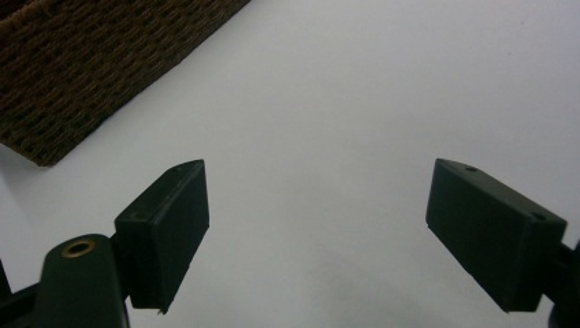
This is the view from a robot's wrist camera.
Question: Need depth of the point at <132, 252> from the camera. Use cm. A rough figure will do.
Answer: 7 centimeters, roughly.

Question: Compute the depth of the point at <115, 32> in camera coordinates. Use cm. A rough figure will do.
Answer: Estimated at 31 centimeters.

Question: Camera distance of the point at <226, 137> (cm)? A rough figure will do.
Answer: 27 centimeters or so.

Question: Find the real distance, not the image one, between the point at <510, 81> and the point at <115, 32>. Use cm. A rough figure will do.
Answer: It's about 37 centimeters.

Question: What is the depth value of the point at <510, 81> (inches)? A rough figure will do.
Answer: About 8 inches.

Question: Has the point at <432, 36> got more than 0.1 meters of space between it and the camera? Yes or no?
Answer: Yes

